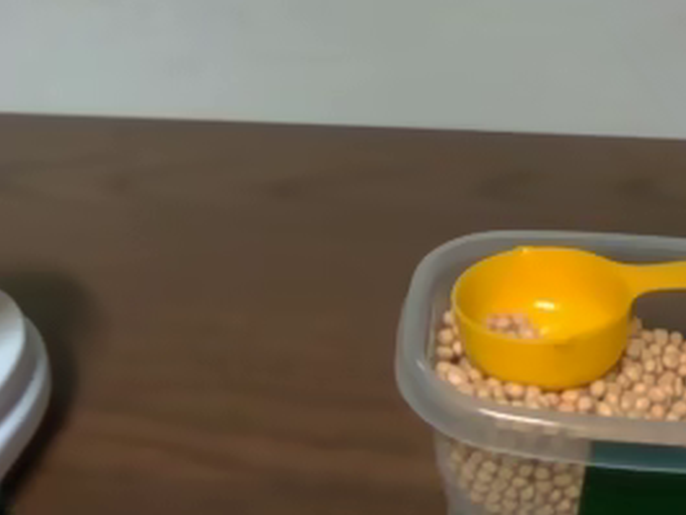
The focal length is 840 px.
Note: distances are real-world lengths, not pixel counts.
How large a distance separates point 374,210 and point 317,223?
0.037 metres

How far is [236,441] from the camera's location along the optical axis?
347 mm

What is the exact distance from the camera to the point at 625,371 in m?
0.290

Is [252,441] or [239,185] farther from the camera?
[239,185]

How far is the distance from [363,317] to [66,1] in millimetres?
349

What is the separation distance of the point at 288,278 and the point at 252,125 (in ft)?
0.703

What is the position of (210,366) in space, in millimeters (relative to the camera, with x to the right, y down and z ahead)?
(-59, 50, 390)

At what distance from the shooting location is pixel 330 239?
0.482m

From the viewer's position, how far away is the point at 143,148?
1.967 ft

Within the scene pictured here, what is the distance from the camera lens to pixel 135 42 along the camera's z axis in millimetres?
615

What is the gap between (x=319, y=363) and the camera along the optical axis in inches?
15.23

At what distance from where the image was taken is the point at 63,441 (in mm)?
353

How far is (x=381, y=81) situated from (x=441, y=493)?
355 mm

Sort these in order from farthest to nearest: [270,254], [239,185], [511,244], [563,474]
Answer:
1. [239,185]
2. [270,254]
3. [511,244]
4. [563,474]

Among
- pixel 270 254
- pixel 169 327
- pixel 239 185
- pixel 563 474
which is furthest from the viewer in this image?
pixel 239 185

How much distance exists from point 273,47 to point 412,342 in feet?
1.222

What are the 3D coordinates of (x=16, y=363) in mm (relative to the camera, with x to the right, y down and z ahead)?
(-126, 41, 339)

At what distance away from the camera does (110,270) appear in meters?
0.465

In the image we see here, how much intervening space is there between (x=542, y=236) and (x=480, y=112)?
285mm

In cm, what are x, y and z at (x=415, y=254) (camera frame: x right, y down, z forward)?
(4.1, -0.1, 46.4)

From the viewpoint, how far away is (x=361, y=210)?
51.1 cm

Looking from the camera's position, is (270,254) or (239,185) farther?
(239,185)

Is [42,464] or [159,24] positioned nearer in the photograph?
[42,464]
